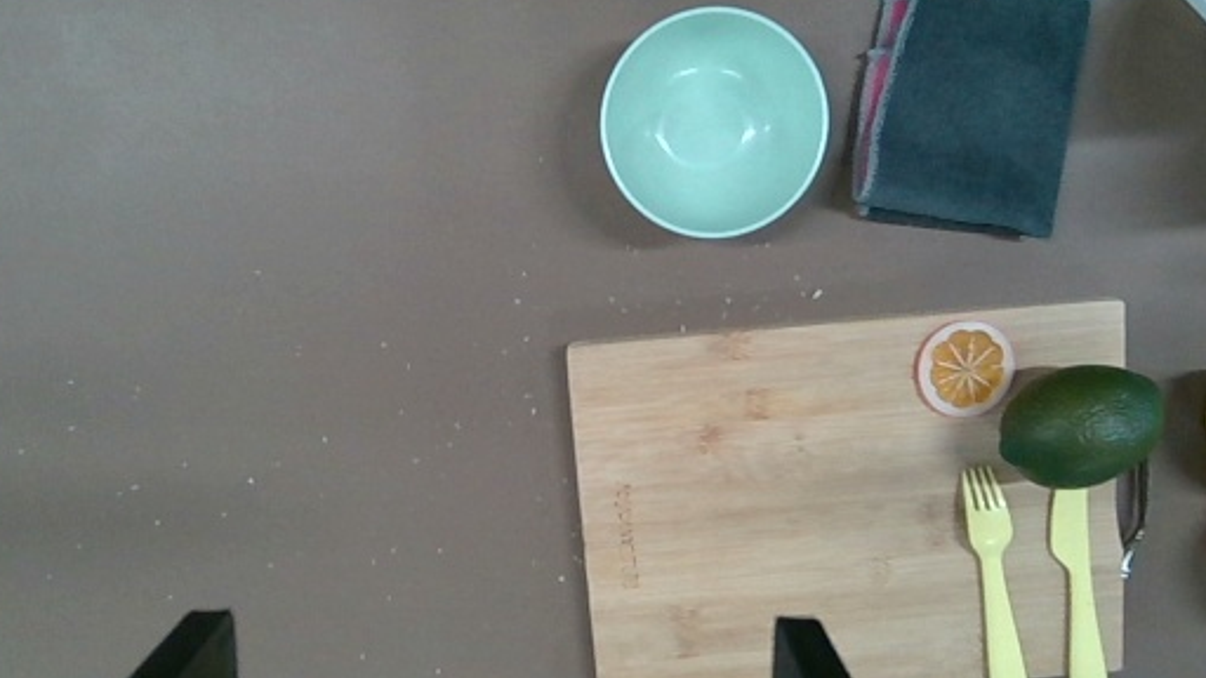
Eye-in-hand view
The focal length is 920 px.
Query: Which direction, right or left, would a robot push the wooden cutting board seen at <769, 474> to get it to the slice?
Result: right
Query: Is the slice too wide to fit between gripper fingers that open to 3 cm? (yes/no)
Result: yes
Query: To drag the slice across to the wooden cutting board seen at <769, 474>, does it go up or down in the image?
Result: down
